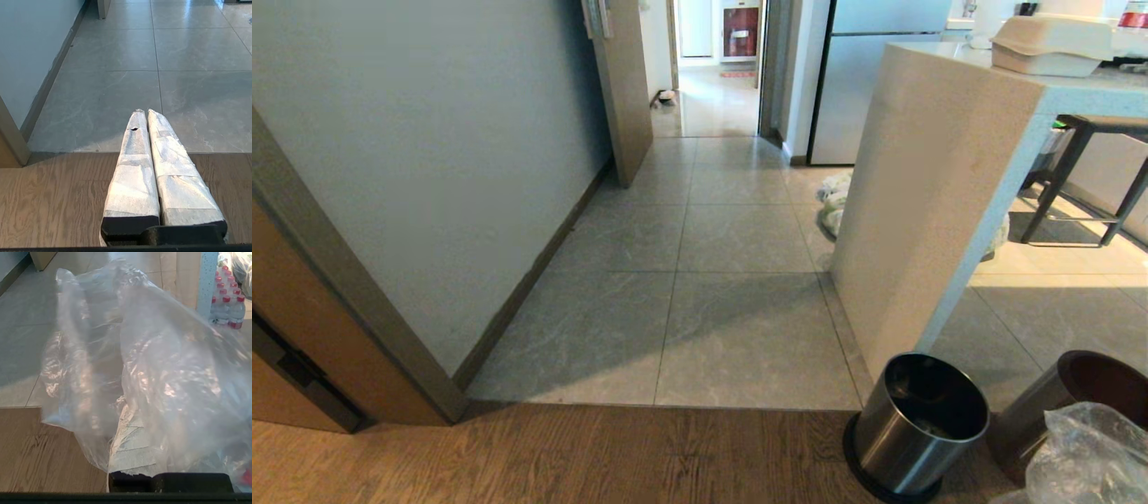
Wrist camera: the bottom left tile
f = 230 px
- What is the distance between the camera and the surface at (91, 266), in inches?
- The depth is 77.8 in.
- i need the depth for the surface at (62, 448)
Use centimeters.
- I'd say 82.3 cm.
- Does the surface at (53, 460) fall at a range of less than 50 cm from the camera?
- No
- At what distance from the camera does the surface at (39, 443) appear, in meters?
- About 0.847 m from the camera.
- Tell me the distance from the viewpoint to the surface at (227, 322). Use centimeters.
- Its depth is about 107.1 cm.
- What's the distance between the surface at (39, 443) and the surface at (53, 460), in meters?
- approx 0.098 m
